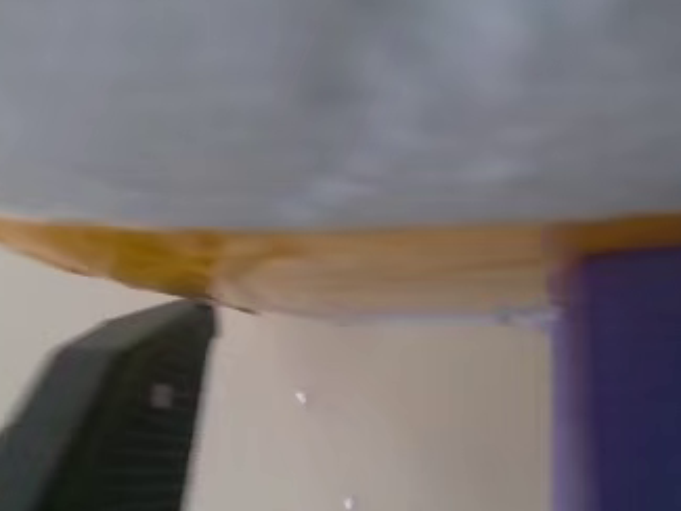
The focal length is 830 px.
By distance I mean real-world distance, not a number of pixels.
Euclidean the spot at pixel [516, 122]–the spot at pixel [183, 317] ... 47 mm.
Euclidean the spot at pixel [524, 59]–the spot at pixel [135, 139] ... 34 mm.
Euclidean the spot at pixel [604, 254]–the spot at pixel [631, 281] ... 4 mm.
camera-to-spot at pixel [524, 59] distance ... 60 mm.
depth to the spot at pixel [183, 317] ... 94 mm.
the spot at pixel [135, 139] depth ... 74 mm.
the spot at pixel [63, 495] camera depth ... 67 mm.
